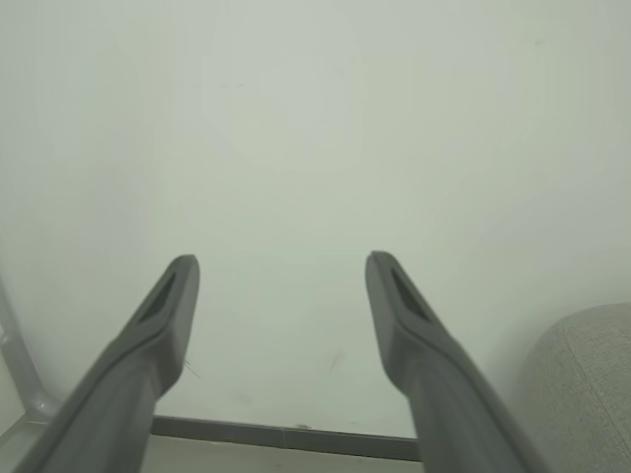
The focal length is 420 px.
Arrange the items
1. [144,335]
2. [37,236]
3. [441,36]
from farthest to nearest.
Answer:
[37,236], [441,36], [144,335]

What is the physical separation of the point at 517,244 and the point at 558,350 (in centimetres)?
13.6

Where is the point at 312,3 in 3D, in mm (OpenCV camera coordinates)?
(-3, -253, 468)

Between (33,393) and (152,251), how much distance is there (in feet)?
1.366

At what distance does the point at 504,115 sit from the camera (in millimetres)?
483

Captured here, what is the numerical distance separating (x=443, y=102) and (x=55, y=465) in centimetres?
50.0

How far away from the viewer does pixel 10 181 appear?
0.620m

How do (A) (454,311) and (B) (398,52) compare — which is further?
(A) (454,311)

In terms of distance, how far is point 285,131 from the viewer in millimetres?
528

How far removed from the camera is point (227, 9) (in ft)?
1.582

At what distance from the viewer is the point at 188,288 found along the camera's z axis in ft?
0.314

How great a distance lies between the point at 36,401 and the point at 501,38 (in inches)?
36.50

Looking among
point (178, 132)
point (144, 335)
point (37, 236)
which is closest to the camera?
point (144, 335)

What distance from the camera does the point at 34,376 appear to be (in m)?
0.747

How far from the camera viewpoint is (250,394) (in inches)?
27.92

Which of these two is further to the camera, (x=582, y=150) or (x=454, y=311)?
(x=454, y=311)

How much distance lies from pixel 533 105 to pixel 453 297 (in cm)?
24.4

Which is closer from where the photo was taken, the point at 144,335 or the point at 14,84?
the point at 144,335

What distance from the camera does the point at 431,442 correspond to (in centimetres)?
7.1

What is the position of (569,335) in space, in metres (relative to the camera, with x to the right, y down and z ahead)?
(0.253, 0.099, 0.453)

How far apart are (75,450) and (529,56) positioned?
0.518 metres

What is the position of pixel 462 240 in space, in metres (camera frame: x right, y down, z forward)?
(0.178, 0.005, 0.545)

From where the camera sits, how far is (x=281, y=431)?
72.6 cm
